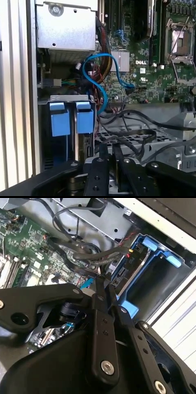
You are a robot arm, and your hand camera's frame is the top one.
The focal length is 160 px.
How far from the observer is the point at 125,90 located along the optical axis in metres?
0.350

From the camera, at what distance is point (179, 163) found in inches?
9.19

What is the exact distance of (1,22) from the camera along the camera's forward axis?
29.4 cm

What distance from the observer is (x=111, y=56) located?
0.226 metres

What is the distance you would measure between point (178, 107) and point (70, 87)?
0.292 metres

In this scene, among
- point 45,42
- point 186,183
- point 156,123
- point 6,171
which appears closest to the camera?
point 186,183

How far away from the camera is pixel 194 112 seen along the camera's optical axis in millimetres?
311

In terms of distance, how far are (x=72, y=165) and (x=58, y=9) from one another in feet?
0.501

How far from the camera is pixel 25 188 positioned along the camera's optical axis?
3.18 inches

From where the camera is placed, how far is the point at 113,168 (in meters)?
0.125

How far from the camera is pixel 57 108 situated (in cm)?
18.0

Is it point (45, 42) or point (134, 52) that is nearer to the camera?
point (45, 42)

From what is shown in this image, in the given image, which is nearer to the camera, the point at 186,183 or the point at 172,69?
the point at 186,183

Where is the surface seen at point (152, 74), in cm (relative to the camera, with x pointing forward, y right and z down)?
(36.9, 12.4, -5.2)

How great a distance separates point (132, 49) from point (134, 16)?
67mm

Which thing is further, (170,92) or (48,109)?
(170,92)

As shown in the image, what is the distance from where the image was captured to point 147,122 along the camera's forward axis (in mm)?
381

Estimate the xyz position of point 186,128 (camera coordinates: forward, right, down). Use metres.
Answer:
(0.302, 0.166, 0.056)

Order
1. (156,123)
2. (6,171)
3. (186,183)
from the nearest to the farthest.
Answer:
(186,183) < (6,171) < (156,123)

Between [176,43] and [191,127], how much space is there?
0.195 meters

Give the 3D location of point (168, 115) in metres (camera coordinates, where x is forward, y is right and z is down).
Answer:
(0.404, 0.175, 0.045)

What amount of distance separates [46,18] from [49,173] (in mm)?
147

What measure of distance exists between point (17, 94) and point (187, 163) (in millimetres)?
360
